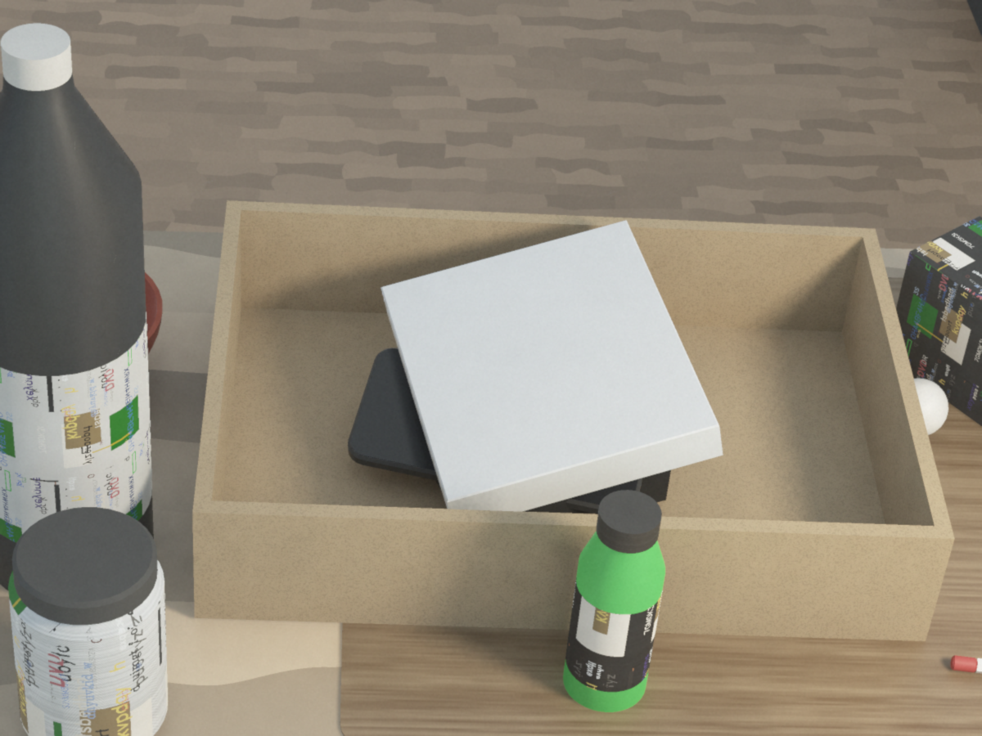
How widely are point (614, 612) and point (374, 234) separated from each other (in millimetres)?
329

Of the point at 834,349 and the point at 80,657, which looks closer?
the point at 80,657

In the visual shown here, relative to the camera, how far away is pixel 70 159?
1.01 meters

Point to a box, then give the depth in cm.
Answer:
(548, 373), 120.8 cm

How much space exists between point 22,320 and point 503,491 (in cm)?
26.3

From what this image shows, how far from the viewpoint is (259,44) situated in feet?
9.85

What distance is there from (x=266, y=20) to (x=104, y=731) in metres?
2.08

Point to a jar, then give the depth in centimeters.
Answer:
[88,626], 102.7 centimeters

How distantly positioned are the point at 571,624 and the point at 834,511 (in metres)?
0.21

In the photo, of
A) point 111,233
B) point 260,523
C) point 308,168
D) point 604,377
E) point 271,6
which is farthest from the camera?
point 271,6

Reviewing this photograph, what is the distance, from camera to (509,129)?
2.89 metres

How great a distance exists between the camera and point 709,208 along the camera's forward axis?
2790 mm

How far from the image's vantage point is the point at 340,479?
124.4cm

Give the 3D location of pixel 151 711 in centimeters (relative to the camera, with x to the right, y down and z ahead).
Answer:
(-16.2, 16.4, 108.2)

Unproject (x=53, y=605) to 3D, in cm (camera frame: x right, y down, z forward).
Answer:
(-19.6, 10.7, 101.7)

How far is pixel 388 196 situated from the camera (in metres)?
2.76

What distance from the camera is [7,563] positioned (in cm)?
115.5

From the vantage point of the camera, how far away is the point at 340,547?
44.56 inches

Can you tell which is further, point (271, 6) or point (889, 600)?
point (271, 6)
